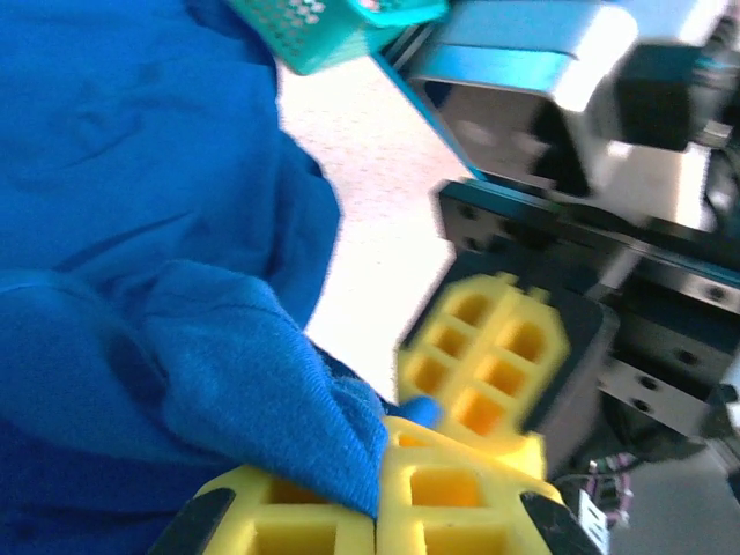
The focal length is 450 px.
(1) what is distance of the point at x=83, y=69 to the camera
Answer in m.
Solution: About 0.29 metres
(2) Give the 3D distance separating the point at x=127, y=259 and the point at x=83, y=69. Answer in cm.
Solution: About 15 centimetres
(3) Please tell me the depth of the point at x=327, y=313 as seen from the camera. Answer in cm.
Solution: About 33 centimetres
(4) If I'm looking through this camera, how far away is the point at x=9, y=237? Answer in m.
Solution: About 0.22 metres
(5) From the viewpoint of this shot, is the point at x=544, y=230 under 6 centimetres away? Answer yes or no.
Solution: No
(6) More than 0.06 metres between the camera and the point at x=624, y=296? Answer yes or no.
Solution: Yes
